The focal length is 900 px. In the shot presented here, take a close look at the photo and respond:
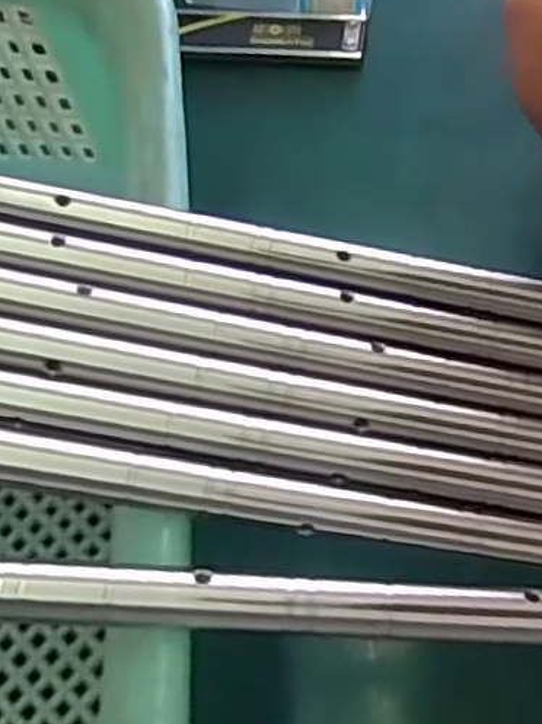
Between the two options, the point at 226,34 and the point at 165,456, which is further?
the point at 226,34

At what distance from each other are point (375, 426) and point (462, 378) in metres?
0.02

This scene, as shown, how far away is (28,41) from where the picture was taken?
214 mm

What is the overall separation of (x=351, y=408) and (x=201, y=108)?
148mm

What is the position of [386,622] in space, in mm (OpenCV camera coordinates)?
(17, 36, 138)

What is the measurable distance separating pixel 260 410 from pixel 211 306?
19mm

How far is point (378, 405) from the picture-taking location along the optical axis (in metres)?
0.15

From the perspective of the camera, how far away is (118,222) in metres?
0.16

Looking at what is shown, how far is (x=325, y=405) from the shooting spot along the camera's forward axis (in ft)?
0.49

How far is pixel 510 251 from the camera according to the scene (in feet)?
0.88

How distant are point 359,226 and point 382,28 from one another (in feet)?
0.20

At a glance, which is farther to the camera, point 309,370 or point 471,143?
point 471,143

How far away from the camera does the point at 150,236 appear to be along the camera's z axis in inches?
6.14

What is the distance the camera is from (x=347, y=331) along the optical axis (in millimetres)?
154

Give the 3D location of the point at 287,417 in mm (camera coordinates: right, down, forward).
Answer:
(3, 8, 148)

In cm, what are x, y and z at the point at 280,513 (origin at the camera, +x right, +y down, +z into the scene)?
(0.2, 2.2, 14.2)

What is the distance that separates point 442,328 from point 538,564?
40 millimetres

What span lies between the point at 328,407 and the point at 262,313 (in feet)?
0.06

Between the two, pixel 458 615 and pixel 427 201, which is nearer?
pixel 458 615

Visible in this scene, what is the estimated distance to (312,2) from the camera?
260 millimetres

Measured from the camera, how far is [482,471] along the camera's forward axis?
14.9cm
